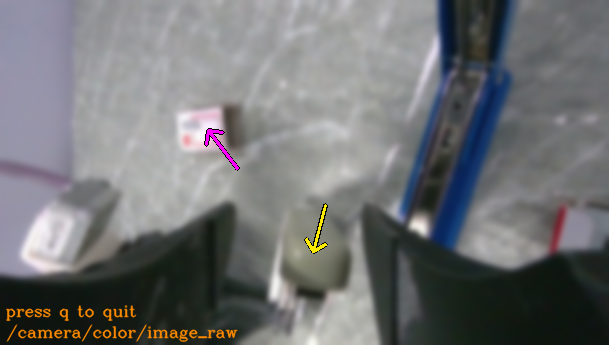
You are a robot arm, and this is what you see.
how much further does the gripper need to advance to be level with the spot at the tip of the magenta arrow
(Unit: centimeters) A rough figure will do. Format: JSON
{"answer_cm": 12}

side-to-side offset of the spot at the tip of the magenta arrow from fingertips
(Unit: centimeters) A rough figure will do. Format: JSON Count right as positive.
{"right_cm": -8}

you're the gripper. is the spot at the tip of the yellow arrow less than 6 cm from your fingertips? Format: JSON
{"answer": true}

